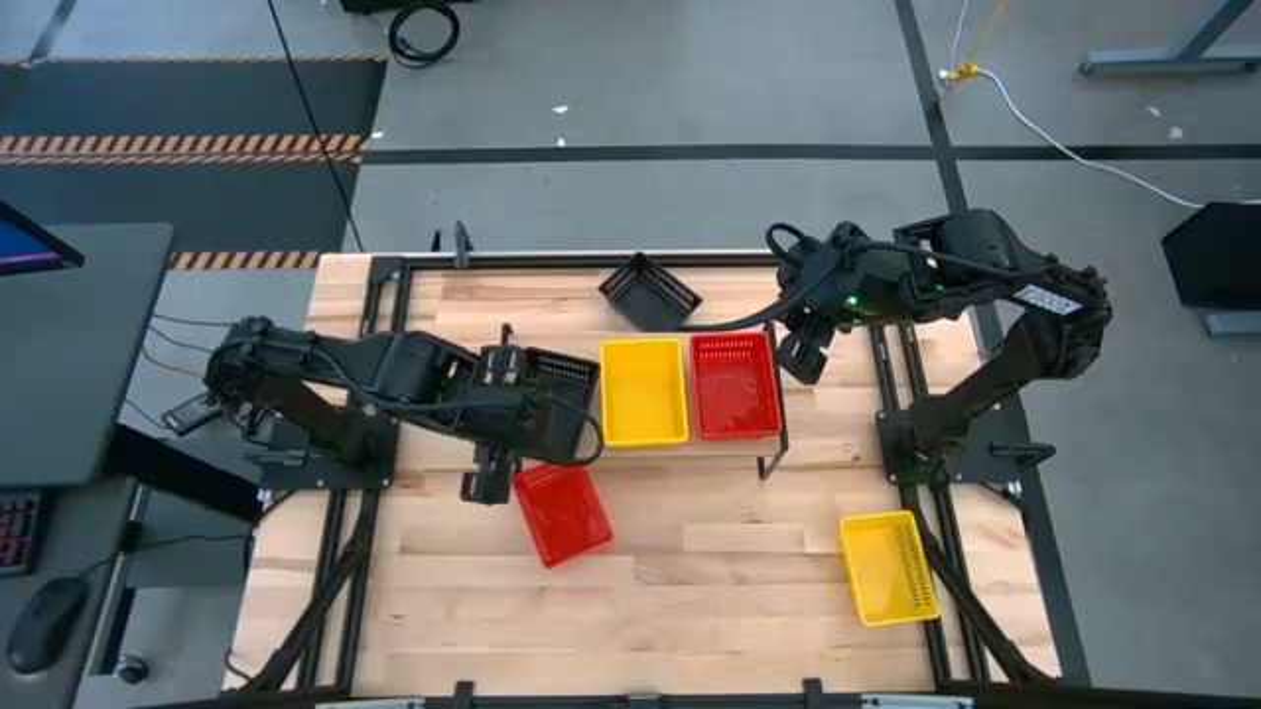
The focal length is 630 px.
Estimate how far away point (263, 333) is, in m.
0.61
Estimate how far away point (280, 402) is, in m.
0.74
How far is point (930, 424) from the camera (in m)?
0.89
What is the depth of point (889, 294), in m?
0.54
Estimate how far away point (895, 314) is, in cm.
57.5
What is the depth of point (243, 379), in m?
0.64
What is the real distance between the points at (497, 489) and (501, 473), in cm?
1.7
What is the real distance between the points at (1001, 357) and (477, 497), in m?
0.64
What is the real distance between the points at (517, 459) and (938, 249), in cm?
48.2
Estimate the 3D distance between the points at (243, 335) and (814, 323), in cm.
57.3
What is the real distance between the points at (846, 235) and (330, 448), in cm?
73.3
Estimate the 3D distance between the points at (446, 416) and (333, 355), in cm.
12.0
